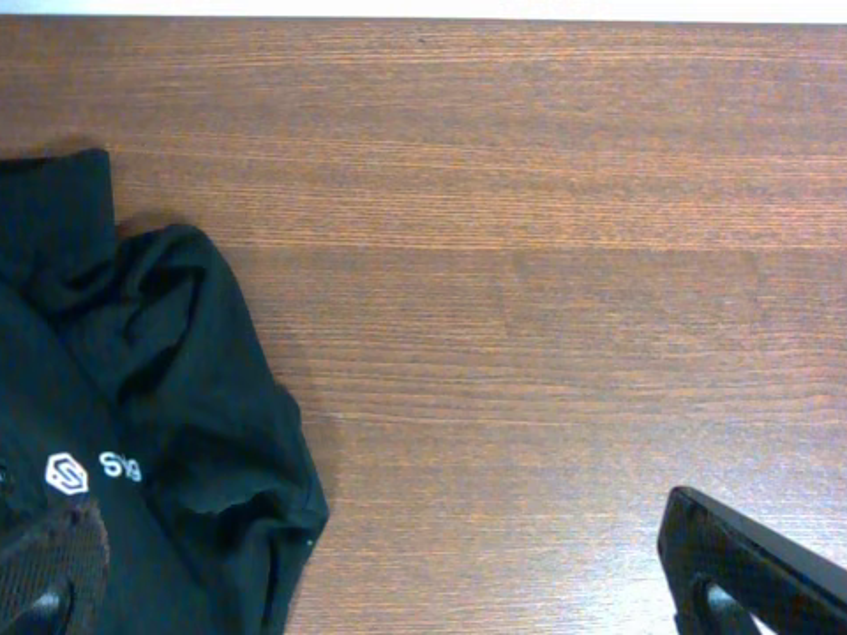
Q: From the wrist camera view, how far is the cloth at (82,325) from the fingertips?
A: 10 inches
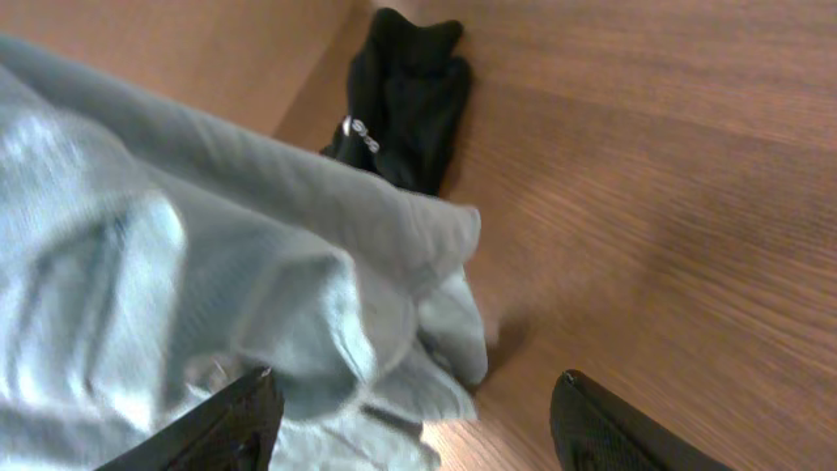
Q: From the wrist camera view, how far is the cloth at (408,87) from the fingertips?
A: 16 inches
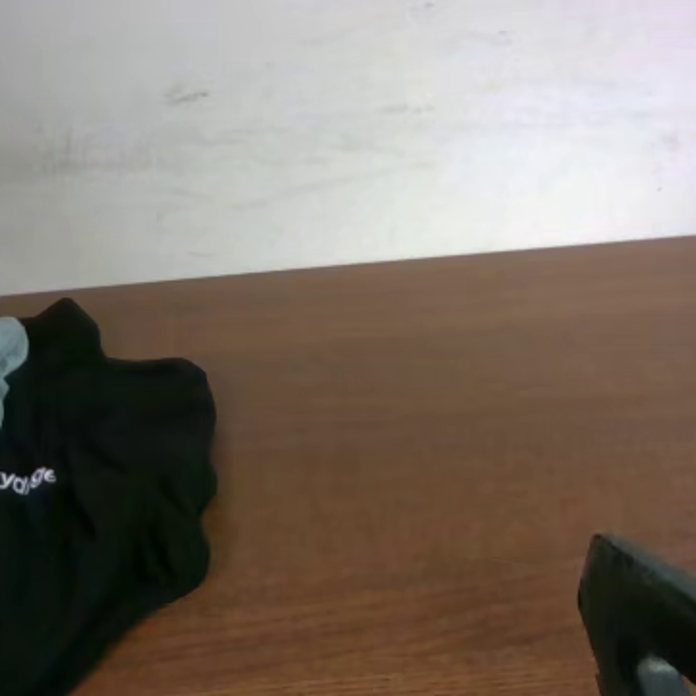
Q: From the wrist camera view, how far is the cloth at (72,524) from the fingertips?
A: 9 inches
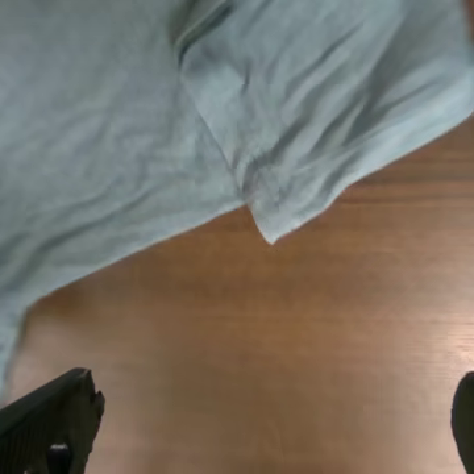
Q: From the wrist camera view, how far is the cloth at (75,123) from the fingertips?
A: 8 inches
